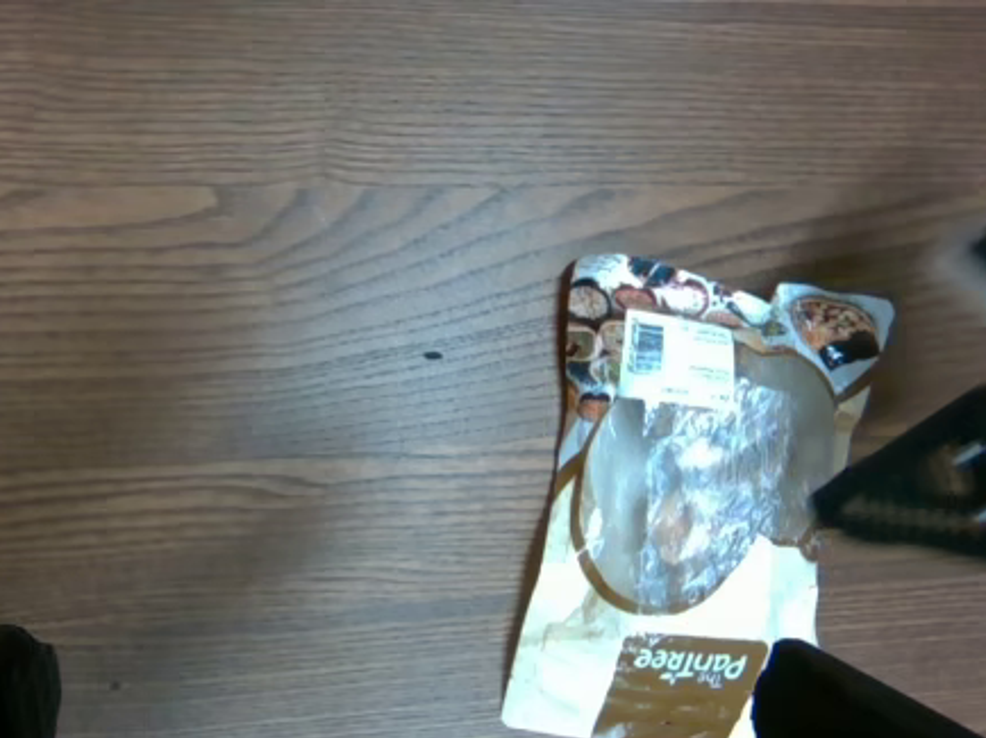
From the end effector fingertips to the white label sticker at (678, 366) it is 30.4 centimetres.
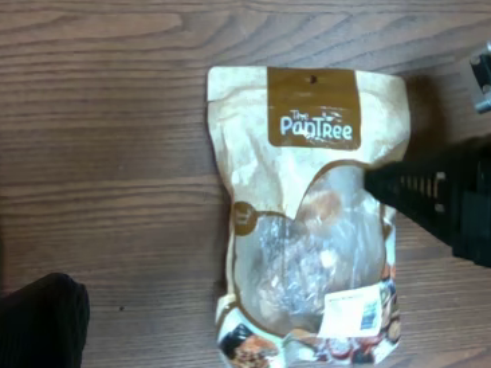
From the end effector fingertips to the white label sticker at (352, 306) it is 23.7 centimetres.
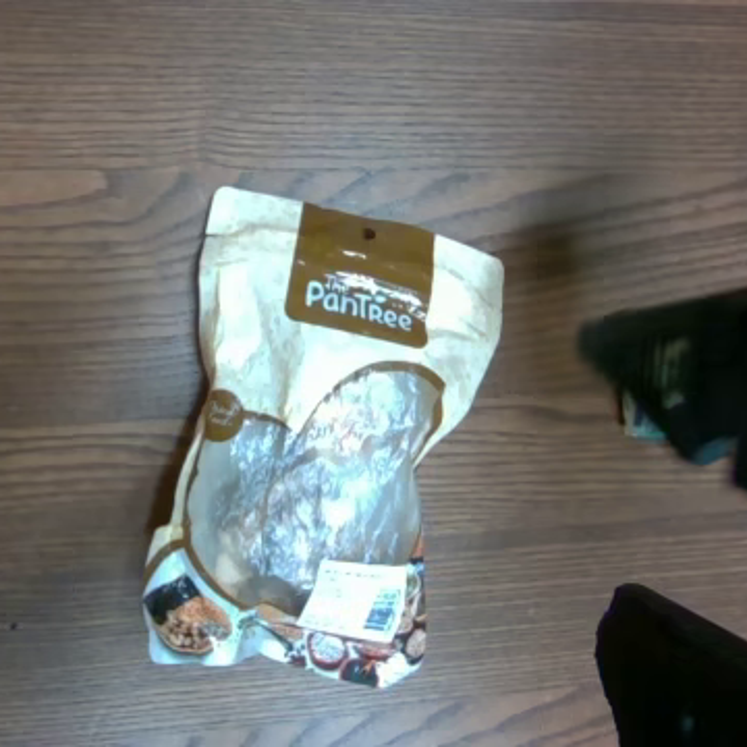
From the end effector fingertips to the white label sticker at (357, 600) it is 23.1 centimetres.
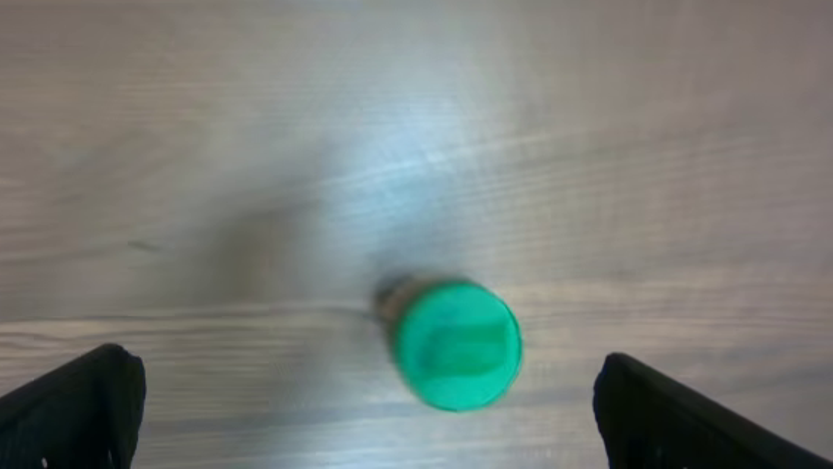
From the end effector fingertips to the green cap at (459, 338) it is 16.2 centimetres.
